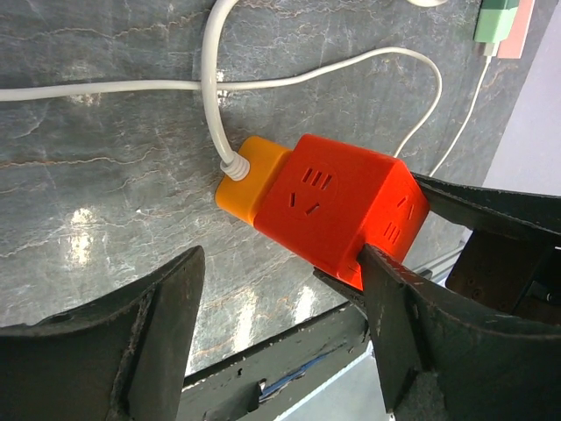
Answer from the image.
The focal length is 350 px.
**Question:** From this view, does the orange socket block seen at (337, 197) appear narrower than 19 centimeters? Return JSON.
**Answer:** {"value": true}

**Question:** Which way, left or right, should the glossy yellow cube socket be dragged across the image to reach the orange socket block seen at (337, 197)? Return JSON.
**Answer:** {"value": "right"}

